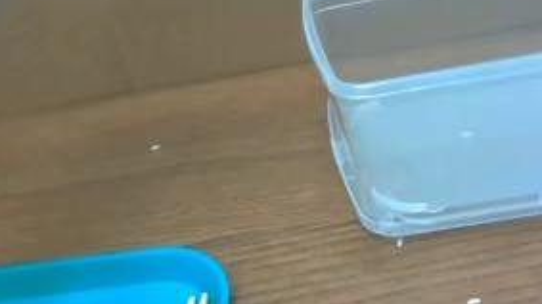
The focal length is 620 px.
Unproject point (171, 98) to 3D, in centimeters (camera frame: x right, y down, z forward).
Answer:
(-10.0, -5.4, 61.9)

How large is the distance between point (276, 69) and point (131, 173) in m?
0.200

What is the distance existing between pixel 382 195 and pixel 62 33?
0.384m

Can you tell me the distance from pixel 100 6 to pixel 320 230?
1.095ft

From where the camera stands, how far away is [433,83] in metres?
0.322

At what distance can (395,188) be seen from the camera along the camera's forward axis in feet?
1.231

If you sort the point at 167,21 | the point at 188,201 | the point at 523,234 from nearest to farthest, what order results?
1. the point at 523,234
2. the point at 188,201
3. the point at 167,21

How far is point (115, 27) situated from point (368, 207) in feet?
1.114

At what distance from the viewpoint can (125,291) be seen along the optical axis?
0.382 meters

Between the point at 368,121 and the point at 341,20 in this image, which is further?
the point at 341,20

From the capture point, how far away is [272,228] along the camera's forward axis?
41.3 cm

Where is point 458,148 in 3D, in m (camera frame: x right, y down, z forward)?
(0.105, -0.003, 0.357)

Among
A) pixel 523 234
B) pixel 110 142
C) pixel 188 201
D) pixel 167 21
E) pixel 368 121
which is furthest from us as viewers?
pixel 167 21

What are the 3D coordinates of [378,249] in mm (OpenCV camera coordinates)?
(63, 57, 381)

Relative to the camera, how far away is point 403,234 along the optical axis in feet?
1.262

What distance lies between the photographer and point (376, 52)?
1.626 ft

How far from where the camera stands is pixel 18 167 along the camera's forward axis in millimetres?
552

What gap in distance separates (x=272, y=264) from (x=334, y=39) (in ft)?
0.629

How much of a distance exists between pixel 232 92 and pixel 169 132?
8.2 cm

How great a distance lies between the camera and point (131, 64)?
2.054 feet

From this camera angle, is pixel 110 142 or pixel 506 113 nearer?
pixel 506 113

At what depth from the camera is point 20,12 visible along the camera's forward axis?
0.591m

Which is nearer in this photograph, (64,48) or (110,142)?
(110,142)
